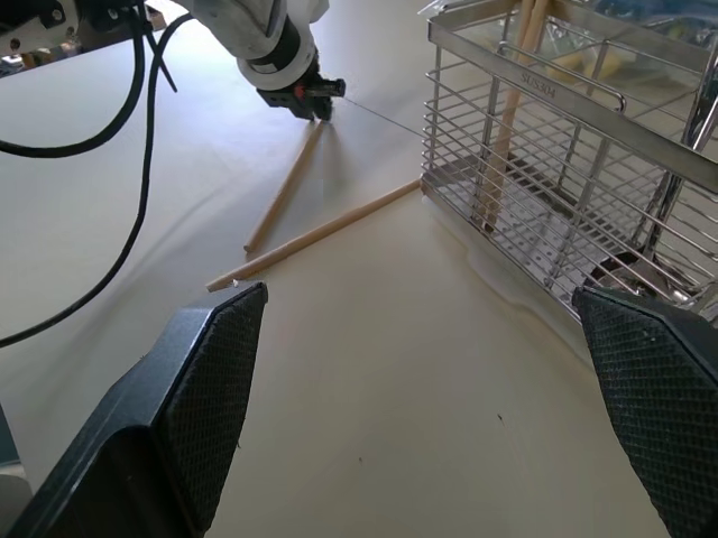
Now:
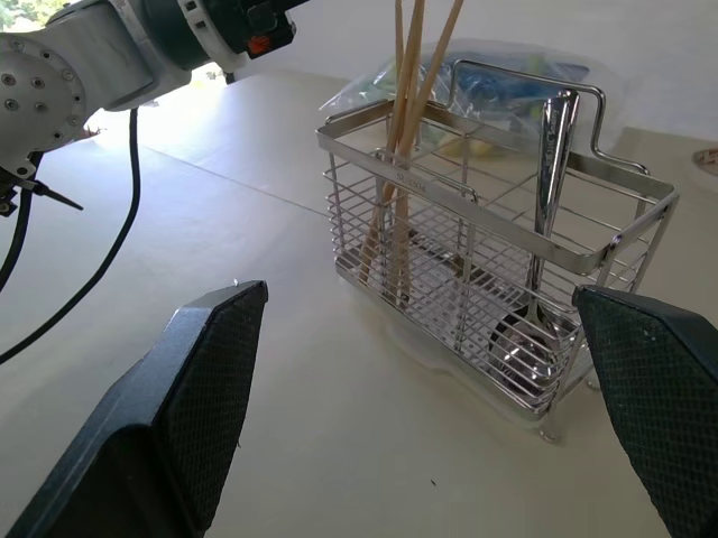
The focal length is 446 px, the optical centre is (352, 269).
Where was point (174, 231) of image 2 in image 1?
[253, 130]
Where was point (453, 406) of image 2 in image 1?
[534, 344]
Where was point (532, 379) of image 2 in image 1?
hidden
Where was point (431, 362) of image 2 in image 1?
[514, 296]
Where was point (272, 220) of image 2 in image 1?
[354, 129]
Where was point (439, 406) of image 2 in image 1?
[518, 342]
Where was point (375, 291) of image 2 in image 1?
[462, 215]
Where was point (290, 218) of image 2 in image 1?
[373, 129]
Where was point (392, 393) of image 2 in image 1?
[468, 322]
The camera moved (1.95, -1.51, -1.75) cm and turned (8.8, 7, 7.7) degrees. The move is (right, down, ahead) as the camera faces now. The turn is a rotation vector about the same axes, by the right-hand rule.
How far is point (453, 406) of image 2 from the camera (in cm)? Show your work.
Match in image 1: (534, 344)
Lens distortion: small
With the camera's turn undone = (534, 344) rotated by (-8.8, -7, -7.7) degrees = (491, 390)
Parallax in x = 491 - 453 = 38 px
Pixels from centre = 491 - 352 = 139 px
Depth = (focal length * move right - pixels from centre * move ahead) / parallax = (446 * 1.95 - 139 * (-1.75)) / 38 = (869.7 - (-243.25)) / 38 = 1112.95 / 38 = 29.3 cm
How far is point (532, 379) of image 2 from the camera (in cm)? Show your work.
Match in image 1: hidden, so can't triangulate
Depth ~ 26.5 cm
